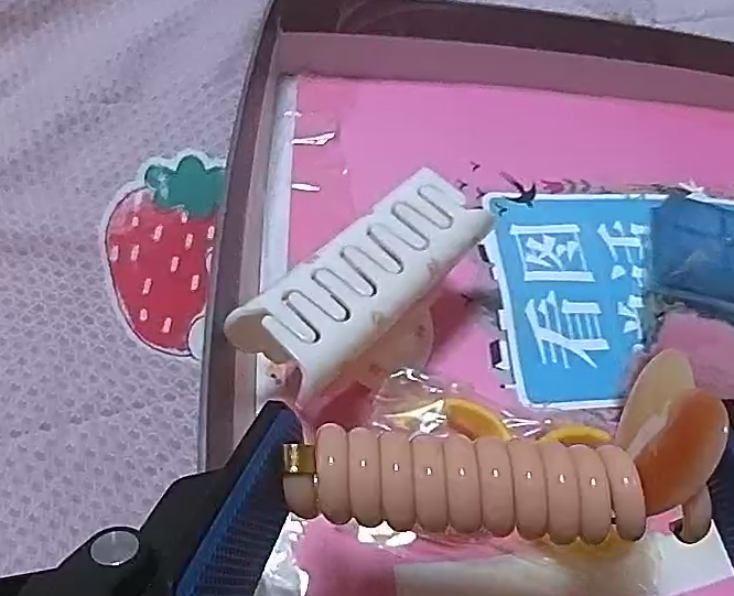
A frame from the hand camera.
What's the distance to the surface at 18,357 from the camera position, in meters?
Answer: Looks like 0.185 m.
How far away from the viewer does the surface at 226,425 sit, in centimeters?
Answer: Roughly 15.6 cm.
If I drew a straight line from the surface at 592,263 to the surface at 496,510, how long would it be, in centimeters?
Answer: Around 13.7 cm.
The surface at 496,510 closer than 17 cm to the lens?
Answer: yep
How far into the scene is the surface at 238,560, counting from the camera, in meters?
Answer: Its depth is about 0.090 m.
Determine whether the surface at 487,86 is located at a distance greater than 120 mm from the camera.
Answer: yep
